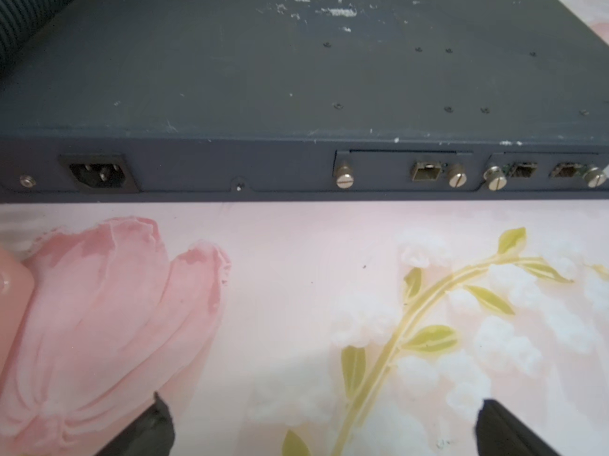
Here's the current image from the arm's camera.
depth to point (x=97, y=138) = 165 millimeters.
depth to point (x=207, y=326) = 154 millimeters.
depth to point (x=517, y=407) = 134 millimeters.
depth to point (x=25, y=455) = 125 millimeters.
